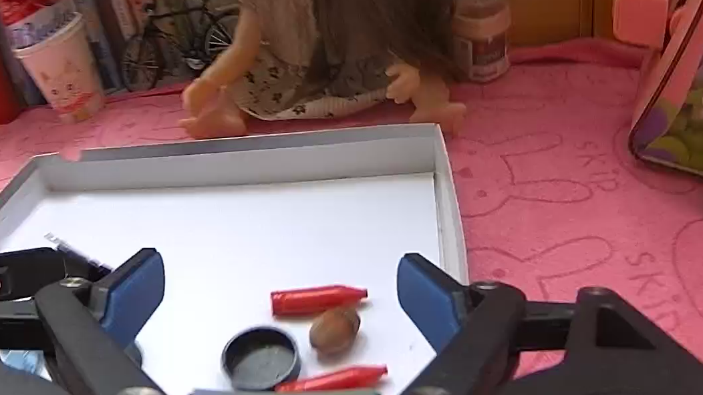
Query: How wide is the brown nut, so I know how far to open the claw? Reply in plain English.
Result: The brown nut measures 2.2 centimeters across.
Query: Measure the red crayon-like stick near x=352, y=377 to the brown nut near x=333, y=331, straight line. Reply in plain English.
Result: Between the red crayon-like stick near x=352, y=377 and the brown nut near x=333, y=331, the distance is 2.4 centimeters.
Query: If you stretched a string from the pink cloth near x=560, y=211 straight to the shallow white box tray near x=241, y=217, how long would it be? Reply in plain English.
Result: Between the pink cloth near x=560, y=211 and the shallow white box tray near x=241, y=217, the distance is 18.6 centimeters.
